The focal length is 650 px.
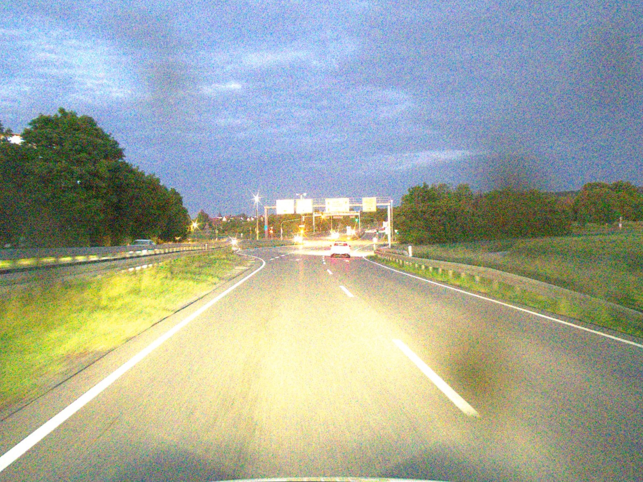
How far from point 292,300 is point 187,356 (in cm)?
782

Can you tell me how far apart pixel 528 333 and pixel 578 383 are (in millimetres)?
3622

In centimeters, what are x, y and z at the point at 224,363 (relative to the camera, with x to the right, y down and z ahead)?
(-118, 142, 789)

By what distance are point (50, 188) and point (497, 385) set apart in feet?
171

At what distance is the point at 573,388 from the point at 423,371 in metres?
1.62

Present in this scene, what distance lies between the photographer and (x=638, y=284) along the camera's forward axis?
15794 mm

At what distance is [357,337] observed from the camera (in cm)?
1002

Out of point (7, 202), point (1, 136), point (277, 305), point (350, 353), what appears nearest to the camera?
point (350, 353)

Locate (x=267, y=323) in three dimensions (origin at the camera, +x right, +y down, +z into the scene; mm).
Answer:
(-958, 1414, 11591)

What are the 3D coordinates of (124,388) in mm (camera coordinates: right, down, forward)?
(-2009, 1437, 6575)

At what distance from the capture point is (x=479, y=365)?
25.8 ft

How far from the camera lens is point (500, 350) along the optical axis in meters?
8.91

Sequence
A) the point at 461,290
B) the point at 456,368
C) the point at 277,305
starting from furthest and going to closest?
the point at 461,290
the point at 277,305
the point at 456,368

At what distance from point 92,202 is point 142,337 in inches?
1963

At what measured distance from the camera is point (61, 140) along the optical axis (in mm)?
57105

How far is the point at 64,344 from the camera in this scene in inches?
339

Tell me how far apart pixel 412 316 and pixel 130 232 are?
6535 centimetres

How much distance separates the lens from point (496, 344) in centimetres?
937

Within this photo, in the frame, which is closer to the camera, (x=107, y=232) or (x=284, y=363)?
(x=284, y=363)

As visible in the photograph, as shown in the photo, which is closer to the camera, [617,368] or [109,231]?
[617,368]

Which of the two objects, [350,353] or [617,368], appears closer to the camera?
[617,368]

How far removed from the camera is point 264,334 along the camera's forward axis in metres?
10.3

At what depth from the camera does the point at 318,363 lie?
7979mm
